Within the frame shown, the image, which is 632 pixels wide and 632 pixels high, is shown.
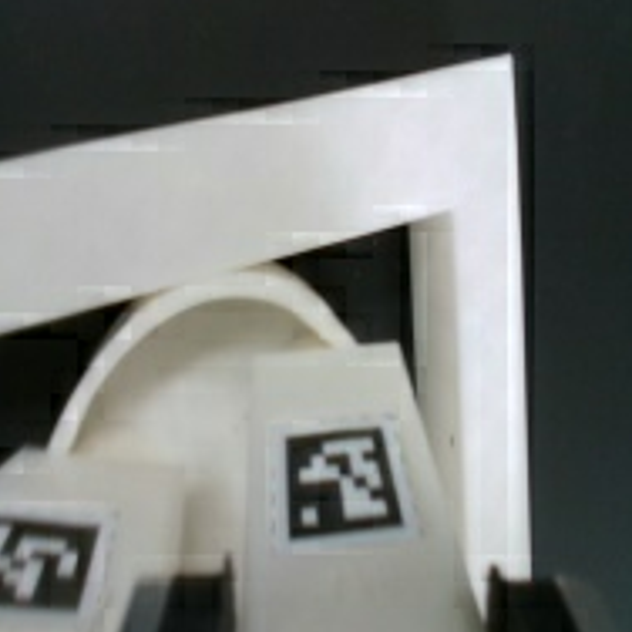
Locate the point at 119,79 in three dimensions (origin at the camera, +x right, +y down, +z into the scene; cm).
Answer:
(-5.3, -3.6, 14.5)

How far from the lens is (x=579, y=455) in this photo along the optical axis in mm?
194

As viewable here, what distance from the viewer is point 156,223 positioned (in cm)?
12.1

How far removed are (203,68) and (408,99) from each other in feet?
0.19

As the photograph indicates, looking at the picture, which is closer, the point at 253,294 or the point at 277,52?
the point at 253,294

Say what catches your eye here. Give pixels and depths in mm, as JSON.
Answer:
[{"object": "round seat", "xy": [230, 317], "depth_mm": 146}]

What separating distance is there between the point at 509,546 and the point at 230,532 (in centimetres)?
8.1

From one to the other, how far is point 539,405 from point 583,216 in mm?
40

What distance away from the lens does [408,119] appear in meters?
0.13

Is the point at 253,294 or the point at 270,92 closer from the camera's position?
the point at 253,294

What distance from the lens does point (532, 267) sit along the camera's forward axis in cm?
18.2

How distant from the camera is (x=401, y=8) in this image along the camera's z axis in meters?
0.16

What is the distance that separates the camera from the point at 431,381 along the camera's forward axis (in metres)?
0.16

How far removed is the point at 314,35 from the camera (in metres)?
0.16

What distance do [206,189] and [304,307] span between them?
0.089ft

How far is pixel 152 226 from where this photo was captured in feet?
0.40

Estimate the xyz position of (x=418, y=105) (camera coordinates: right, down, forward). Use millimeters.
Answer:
(26, -30, 134)

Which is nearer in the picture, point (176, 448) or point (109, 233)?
point (109, 233)
